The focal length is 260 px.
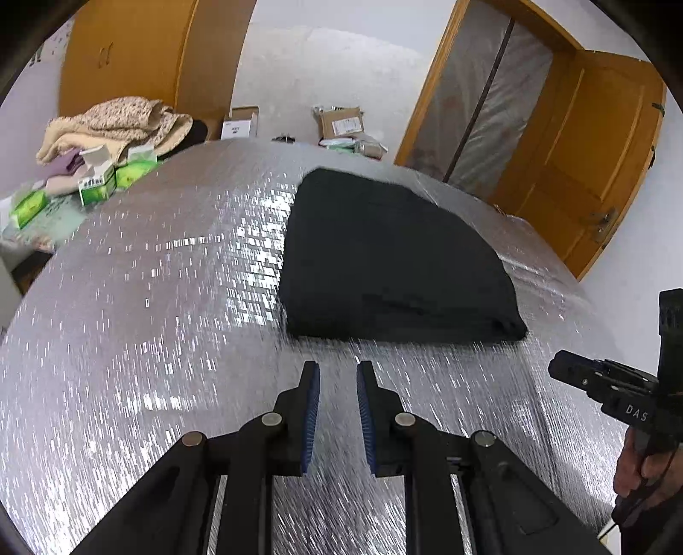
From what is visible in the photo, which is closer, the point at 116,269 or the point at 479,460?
the point at 479,460

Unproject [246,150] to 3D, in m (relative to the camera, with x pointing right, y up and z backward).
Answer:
(-0.166, 0.269, -0.399)

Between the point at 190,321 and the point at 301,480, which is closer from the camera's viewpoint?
the point at 301,480

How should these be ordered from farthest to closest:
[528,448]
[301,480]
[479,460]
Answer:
1. [528,448]
2. [301,480]
3. [479,460]

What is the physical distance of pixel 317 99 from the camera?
1040mm

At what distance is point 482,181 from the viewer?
1.52 metres

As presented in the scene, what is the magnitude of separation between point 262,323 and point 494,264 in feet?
0.75

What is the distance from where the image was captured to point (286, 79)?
0.96 metres

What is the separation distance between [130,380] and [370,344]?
0.16 meters

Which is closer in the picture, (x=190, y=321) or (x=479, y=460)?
(x=479, y=460)

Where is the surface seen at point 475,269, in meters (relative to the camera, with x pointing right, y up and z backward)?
(0.125, 0.028, -0.217)

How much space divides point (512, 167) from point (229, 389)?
1.97m

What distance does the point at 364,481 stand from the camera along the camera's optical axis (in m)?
0.12

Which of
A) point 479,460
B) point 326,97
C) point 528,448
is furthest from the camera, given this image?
point 326,97

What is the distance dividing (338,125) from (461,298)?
1173mm

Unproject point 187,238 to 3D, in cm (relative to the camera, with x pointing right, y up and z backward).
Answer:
(-13.7, 5.6, -20.6)

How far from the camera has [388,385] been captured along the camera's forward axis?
0.531 feet

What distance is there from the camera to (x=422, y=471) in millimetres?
53

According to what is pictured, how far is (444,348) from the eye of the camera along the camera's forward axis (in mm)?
196

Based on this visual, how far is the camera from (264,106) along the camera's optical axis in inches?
41.81

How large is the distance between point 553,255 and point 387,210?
60.3 centimetres

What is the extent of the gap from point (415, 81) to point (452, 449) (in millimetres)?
1471

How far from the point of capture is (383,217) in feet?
0.75
